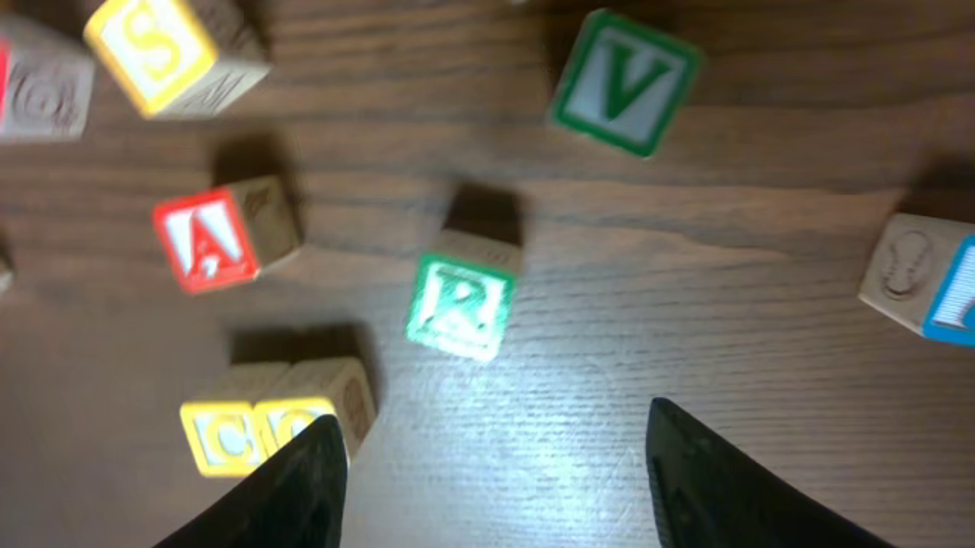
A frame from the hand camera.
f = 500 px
(1) is the yellow-faced cube at [221, 426] on the gripper's right side
Write 1 for yes and 0 for no.
Solution: 0
(2) Please estimate the fingertips' distance from the block at [631, 69]. Report lengths in inches. A rough figure will do. Answer in a sentence.
Solution: I'd put it at 4 in.
